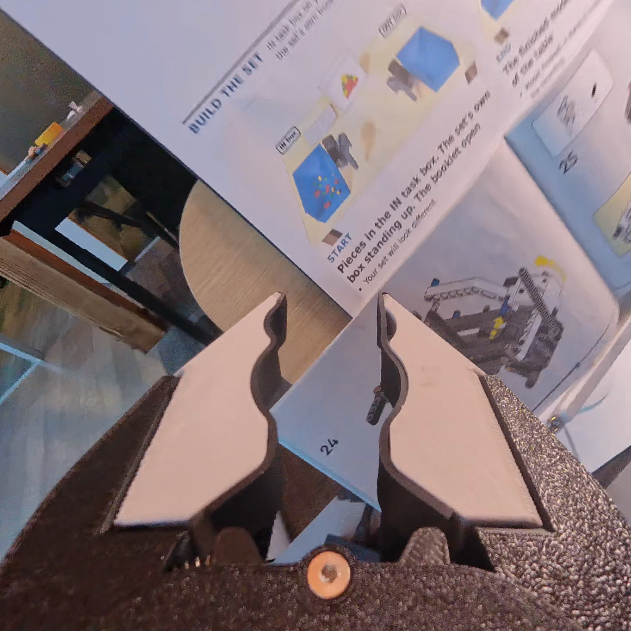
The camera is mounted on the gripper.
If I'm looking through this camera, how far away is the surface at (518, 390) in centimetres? 20.4
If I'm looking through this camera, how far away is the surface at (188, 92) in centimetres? 16.1
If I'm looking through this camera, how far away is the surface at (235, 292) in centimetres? 17.3
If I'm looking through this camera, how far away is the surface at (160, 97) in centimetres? 16.0
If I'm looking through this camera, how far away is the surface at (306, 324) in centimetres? 18.2
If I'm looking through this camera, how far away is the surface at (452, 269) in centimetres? 18.3
